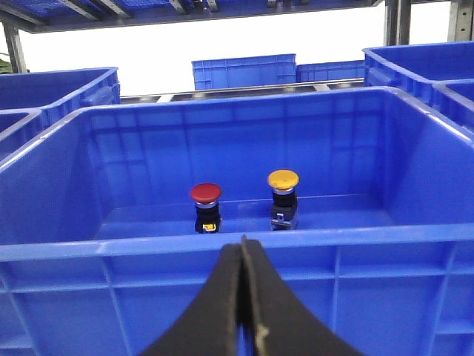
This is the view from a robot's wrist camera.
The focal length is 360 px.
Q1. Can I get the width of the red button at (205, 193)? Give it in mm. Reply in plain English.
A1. The real width of the red button at (205, 193) is roughly 38mm.

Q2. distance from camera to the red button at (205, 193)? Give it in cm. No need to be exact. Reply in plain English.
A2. Seen from the camera, the red button at (205, 193) lies at a depth of 43cm.

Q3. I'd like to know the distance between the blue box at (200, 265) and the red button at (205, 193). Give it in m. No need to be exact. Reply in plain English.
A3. In the real scene, the blue box at (200, 265) and the red button at (205, 193) are separated by 0.22m, point to point.

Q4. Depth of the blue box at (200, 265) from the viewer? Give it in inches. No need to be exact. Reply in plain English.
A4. Relative to the camera, the blue box at (200, 265) sits at a depth of 8in.

